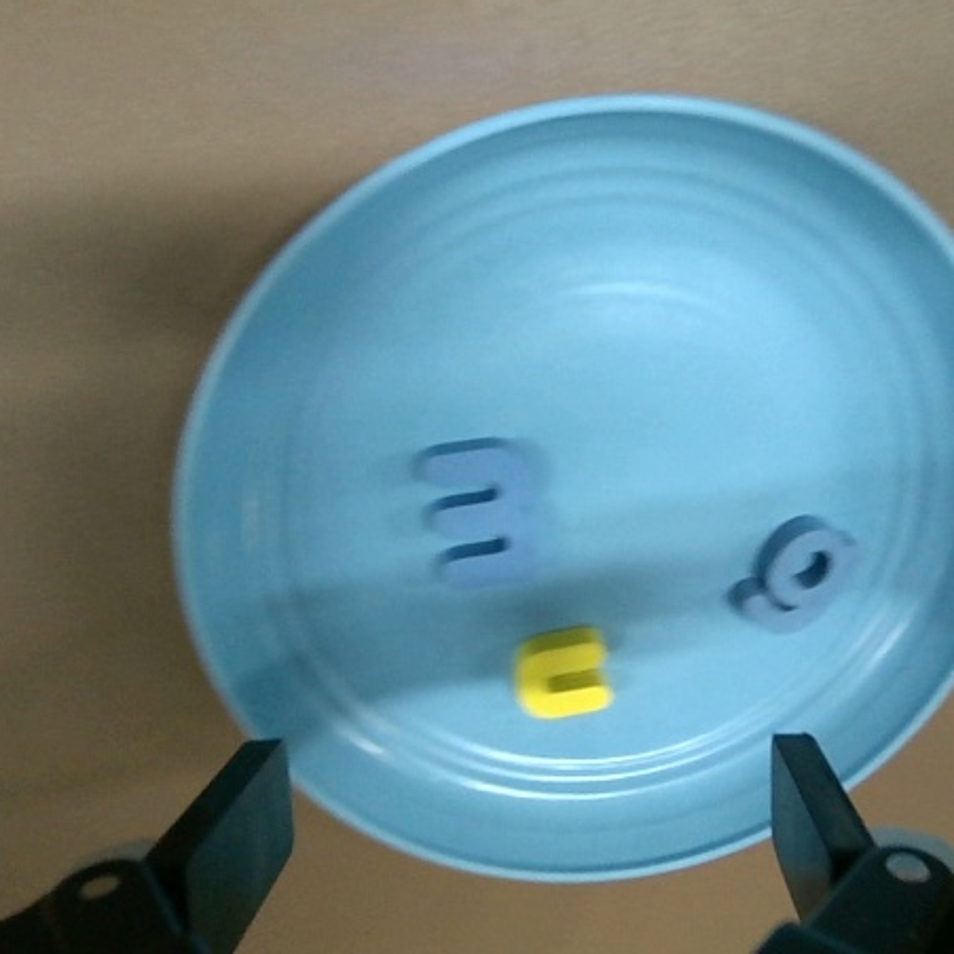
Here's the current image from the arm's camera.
Question: If the hand keeps moving straight where it points, how far until the fingertips are level with the blue plate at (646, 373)?
Answer: 4.0 centimeters.

Question: pointing line of jaws within 4 centimeters of the blue plate
Answer: No.

